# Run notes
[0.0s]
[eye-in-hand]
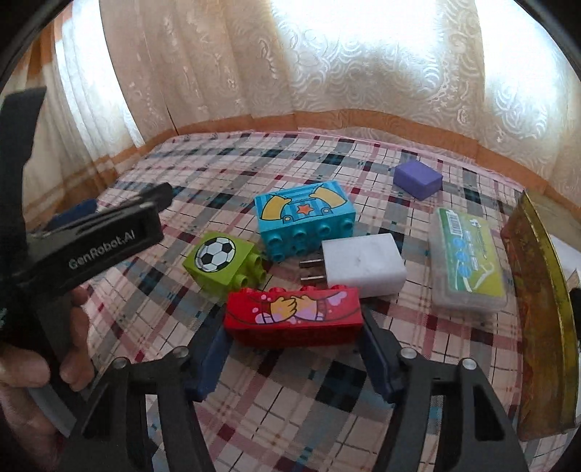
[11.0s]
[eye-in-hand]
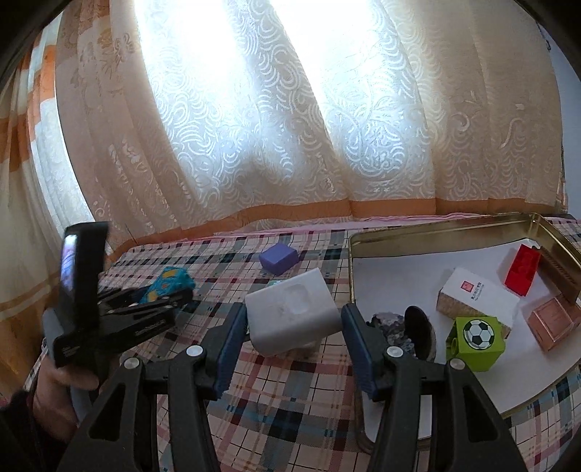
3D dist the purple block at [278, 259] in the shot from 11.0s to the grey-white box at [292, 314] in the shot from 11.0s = 0.172 meters.
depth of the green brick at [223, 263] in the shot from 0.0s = 0.122 meters.
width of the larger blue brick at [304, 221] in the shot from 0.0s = 0.064 meters.
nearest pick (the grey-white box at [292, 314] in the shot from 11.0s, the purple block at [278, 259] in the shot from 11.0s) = The grey-white box.
